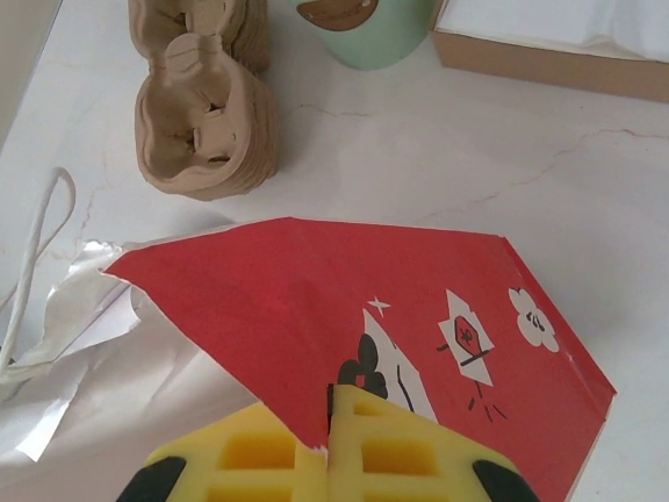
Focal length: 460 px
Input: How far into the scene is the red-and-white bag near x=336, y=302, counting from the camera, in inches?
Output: 4.4 inches
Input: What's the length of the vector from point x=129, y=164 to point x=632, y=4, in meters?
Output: 0.464 meters
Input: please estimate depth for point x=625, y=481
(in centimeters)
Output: 29.8 centimeters
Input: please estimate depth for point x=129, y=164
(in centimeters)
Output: 49.4 centimeters
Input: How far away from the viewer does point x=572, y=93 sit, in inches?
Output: 12.9 inches
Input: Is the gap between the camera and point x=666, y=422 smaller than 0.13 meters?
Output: no
